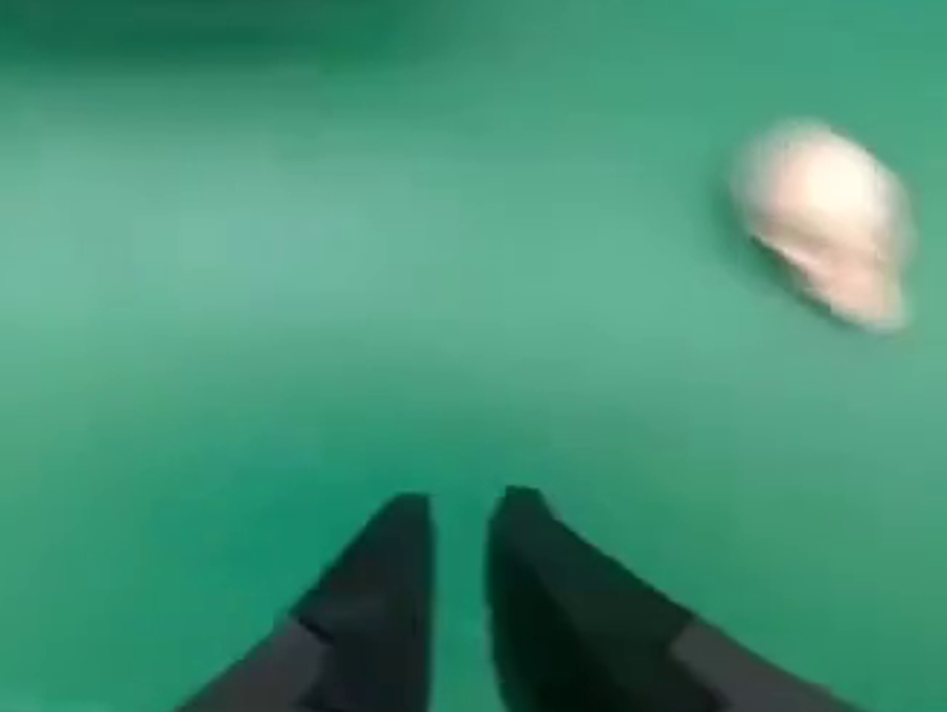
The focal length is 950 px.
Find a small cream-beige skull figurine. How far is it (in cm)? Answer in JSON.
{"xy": [820, 196], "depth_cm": 15.1}
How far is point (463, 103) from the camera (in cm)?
16.2
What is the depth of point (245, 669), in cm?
6.5
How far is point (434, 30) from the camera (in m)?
0.162
